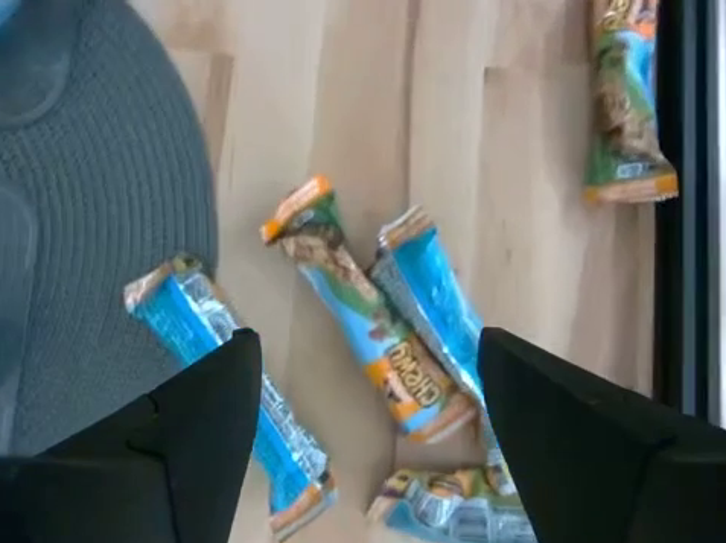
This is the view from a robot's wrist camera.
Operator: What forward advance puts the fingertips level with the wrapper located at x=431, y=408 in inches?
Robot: Roughly 3.7 in.
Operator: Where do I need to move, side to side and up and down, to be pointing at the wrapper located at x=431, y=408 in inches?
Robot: 1.3 in to the right / 3.3 in down.
